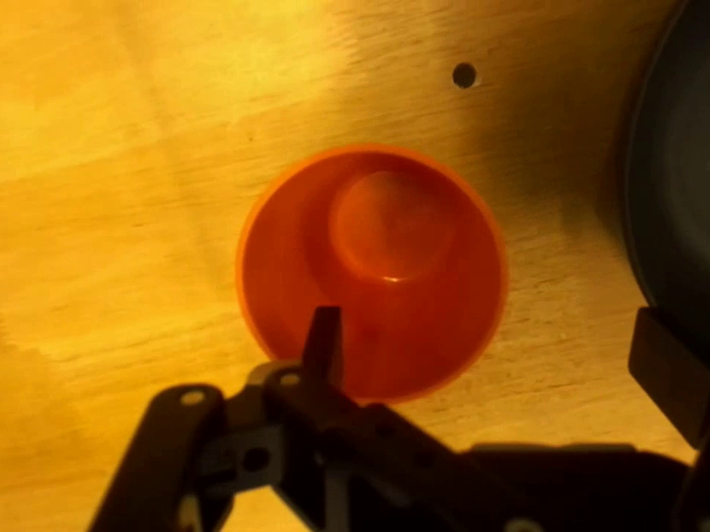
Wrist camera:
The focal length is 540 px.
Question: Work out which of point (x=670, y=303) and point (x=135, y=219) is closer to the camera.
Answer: point (x=670, y=303)

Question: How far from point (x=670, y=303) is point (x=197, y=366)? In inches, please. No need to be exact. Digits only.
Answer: 8

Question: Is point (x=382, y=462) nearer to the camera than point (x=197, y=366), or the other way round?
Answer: point (x=382, y=462)

